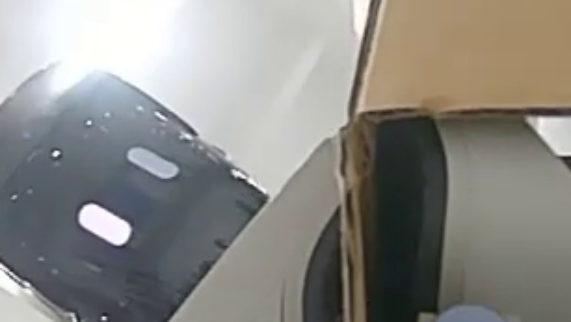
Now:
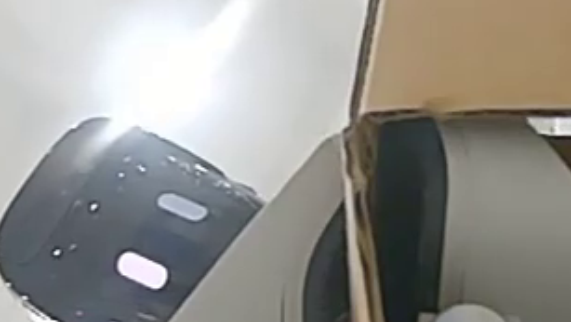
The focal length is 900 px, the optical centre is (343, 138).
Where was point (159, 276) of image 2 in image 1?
[121, 232]
